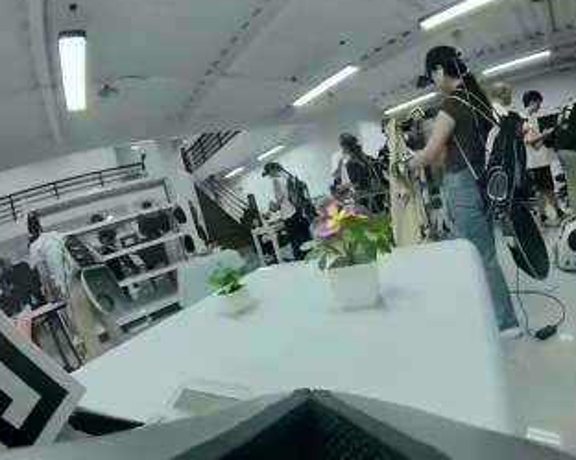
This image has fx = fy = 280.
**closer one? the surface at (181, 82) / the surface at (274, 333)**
surface at (274, 333)

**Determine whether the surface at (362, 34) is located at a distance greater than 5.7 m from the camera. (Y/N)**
N

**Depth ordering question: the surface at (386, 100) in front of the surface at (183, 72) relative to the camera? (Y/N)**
N

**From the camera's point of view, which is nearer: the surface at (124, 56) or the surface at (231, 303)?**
surface at (231, 303)

